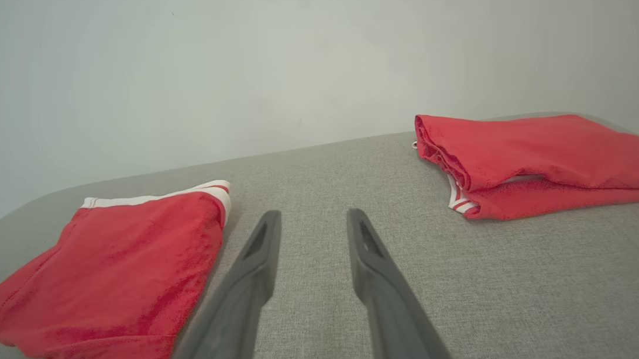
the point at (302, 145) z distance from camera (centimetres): 65
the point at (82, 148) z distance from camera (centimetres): 70
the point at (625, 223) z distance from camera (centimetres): 21
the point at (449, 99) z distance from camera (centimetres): 58
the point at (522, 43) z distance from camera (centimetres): 52
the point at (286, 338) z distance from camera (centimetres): 18
